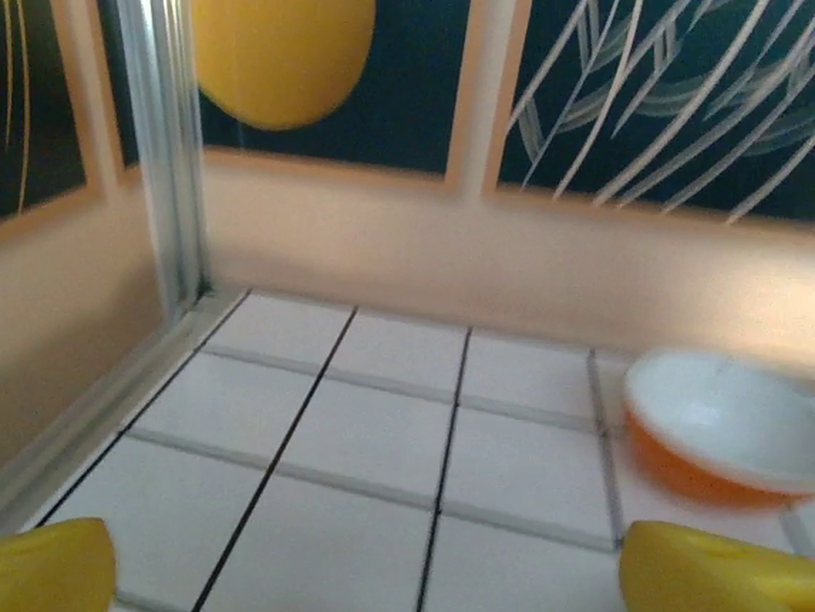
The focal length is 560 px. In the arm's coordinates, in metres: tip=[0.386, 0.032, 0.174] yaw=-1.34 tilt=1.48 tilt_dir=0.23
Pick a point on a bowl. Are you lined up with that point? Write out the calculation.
Bowl: pixel (723, 424)
Spot straight below the gripper: below the picture
Gap right in the picture ≈ 0.255 m
Gap up in the picture ≈ 0.233 m
Picture right, in the arm's axes = (cos(yaw), sin(yaw)) = (cos(-1.34), sin(-1.34)) = (0.229, -0.973)
Picture up, in the arm's axes = (-sin(yaw), cos(yaw)) = (0.973, 0.229)
Move = gap right * picture right + gap up * picture up = 0.255 * (0.229, -0.973) + 0.233 * (0.973, 0.229) = (0.285, -0.195) m
Target = tip + move = (0.386, 0.032) + (0.285, -0.195) = (0.671, -0.163) m
Distance to move = sqrt(0.285^2 + (-0.195)^2) = 0.345 m
Lined up (within 0.02 m)? 0.345 >= 0.02, so no
